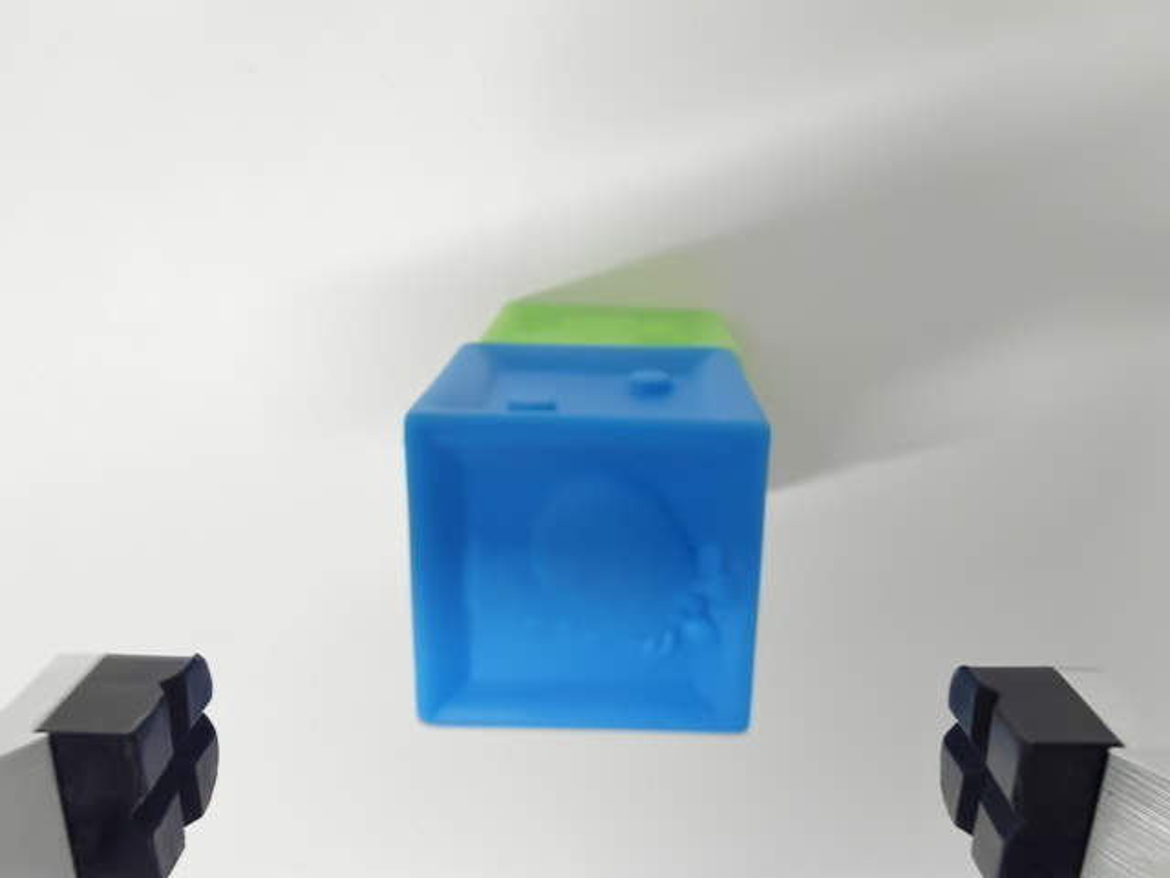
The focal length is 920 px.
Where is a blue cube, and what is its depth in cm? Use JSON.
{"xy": [591, 480], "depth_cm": 13.8}
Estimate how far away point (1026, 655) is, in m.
0.26
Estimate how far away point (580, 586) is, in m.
0.14
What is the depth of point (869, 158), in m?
0.22
